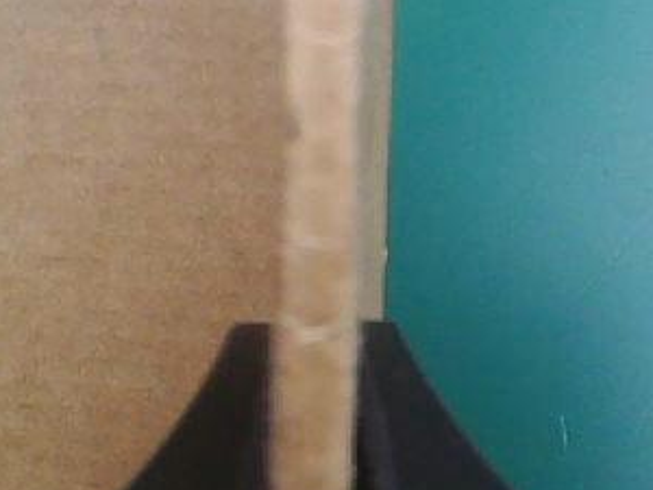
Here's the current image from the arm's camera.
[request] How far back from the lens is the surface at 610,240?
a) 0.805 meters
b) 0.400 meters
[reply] b
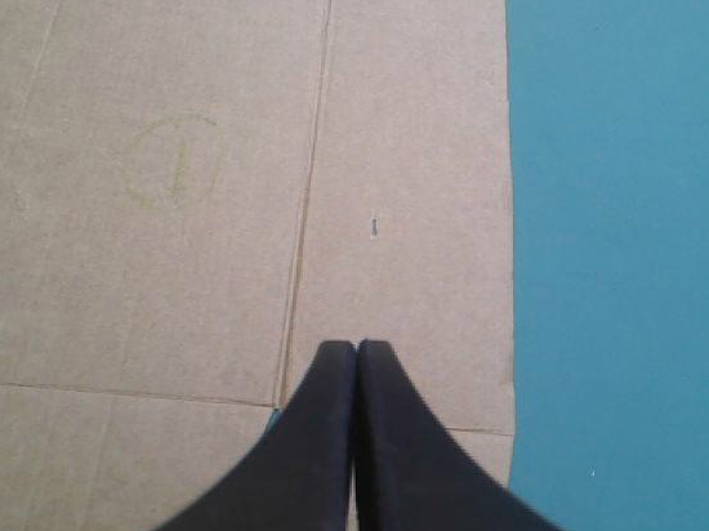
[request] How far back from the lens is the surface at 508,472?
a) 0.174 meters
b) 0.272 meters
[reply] b
